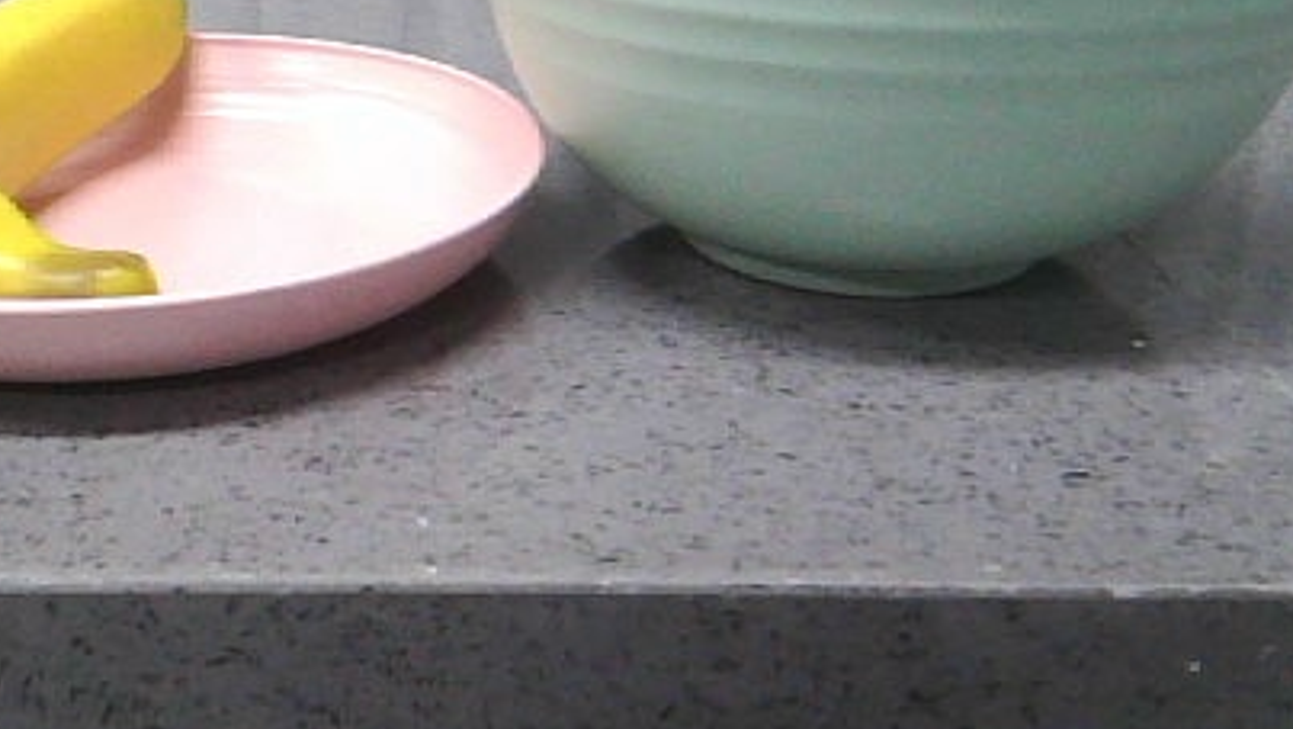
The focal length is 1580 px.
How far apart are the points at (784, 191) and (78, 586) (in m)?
0.153
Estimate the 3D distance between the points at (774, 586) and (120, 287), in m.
0.126
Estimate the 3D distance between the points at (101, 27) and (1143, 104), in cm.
24.7
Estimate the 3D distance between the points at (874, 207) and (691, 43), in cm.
4.8
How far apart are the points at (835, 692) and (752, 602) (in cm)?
2.3
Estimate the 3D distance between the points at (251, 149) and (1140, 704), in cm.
27.8
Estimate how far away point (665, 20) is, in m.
0.297
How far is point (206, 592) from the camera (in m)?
0.252
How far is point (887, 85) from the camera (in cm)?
28.5
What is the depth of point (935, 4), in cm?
27.5
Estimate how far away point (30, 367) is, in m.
0.287
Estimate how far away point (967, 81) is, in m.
0.282
